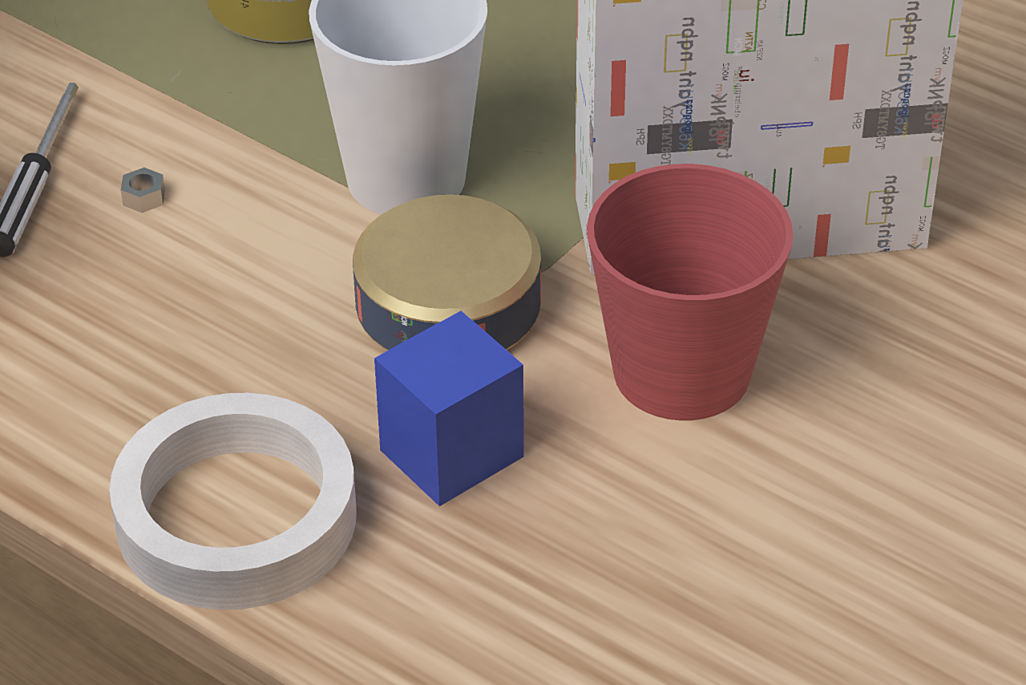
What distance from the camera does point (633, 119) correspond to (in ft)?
3.618

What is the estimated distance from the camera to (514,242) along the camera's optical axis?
1.129 meters

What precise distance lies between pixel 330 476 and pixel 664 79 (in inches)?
8.92

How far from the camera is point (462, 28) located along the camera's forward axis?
117.7 centimetres

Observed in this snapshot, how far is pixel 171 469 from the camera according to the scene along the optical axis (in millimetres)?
1072

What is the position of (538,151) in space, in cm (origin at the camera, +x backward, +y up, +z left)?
(-123.0, 9.4, -1.2)

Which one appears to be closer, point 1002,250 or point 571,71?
point 1002,250

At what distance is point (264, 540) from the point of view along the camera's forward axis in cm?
104.9

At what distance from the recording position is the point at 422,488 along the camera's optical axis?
106.7 centimetres

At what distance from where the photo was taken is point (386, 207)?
3.910ft

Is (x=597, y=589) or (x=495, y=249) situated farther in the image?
(x=495, y=249)

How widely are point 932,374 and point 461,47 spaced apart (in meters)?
0.257

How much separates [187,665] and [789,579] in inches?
43.73

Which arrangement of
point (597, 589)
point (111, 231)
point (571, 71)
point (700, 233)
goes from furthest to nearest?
point (571, 71) → point (111, 231) → point (700, 233) → point (597, 589)

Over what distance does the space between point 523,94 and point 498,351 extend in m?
0.250

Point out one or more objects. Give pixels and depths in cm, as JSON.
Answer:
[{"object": "cup", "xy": [687, 254], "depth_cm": 111.5}]

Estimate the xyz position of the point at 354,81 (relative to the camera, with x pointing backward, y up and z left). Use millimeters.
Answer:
(-1131, 118, 72)

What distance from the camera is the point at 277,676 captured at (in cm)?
99.8
